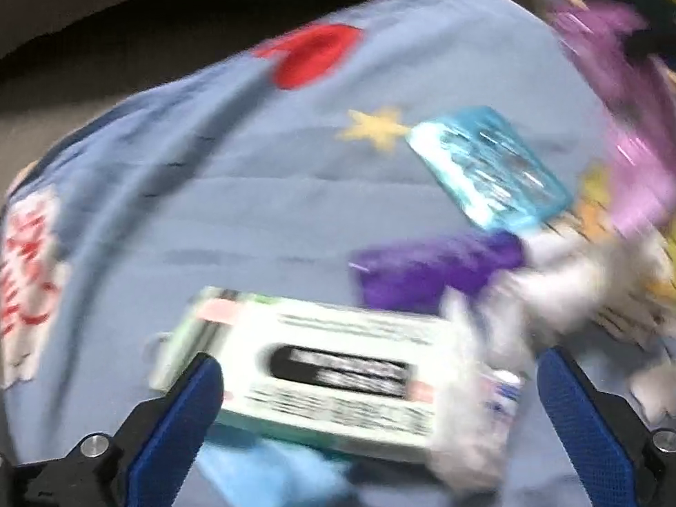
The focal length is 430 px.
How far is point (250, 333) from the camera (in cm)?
18.6
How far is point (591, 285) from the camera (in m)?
0.186
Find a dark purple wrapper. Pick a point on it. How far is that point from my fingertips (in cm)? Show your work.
Where the fingertips would meet: pixel (380, 350), depth ≈ 13.1 cm
Dark purple wrapper: pixel (430, 268), depth ≈ 20.4 cm
Ahead = object depth - fingertip depth = 20.4 - 13.1 = 7.3 cm
Right of the fingertips ≈ 2.4 cm
Down from the fingertips ≈ -2.1 cm
Total distance = √(ahead² + right² + down²) = √(7.3² + 2.4² + (-2.1)²) = 8.0 cm
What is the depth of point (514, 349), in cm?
19.3
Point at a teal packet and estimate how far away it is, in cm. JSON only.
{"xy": [492, 165], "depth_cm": 26.4}
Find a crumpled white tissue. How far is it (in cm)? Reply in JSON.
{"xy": [561, 296], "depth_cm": 18.5}
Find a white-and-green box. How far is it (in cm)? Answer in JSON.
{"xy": [326, 379], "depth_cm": 16.9}
